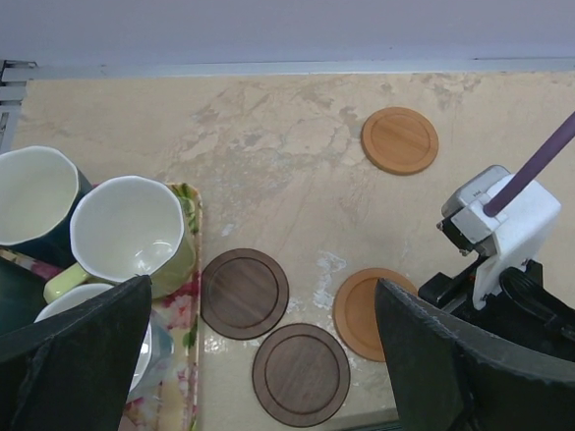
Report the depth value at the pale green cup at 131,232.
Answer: 33.9 centimetres
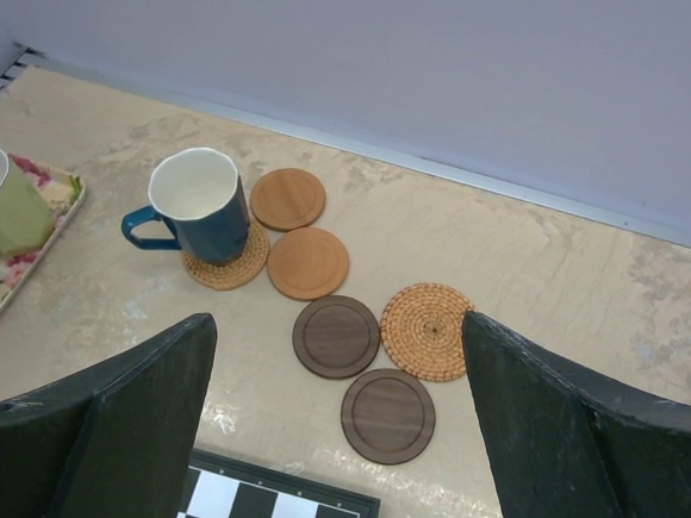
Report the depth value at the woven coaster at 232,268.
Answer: 51.8 centimetres
